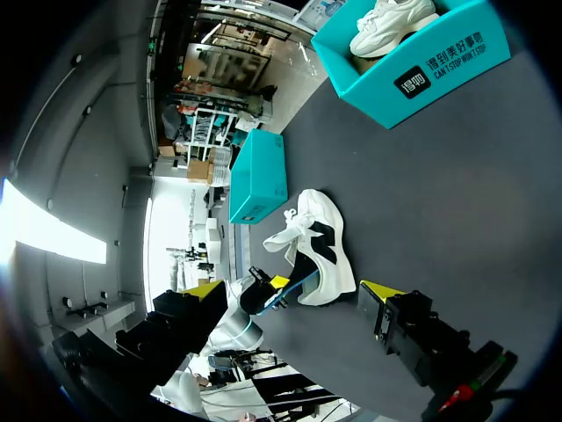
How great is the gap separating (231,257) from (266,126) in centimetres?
269.0

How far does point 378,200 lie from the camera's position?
335 mm

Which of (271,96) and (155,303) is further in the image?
(271,96)

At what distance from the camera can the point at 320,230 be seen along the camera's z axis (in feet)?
1.325

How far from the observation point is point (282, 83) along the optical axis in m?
2.803

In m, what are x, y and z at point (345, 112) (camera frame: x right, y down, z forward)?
(0.137, -0.272, 0.416)

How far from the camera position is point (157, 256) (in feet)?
12.162

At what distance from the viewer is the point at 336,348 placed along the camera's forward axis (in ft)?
1.265

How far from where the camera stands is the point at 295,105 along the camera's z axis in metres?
2.288

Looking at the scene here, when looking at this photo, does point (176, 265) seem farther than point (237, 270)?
Yes

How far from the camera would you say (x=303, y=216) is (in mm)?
429

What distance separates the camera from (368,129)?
0.356 meters

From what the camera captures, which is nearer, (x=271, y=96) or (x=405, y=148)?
(x=405, y=148)

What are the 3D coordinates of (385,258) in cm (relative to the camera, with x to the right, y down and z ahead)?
(17.4, 7.9, 31.4)

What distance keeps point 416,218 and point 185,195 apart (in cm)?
519.1

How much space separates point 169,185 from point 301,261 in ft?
17.116

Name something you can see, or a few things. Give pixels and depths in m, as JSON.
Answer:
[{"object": "shoe", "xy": [320, 251], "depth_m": 0.375}]

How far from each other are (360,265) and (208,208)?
14.875 ft
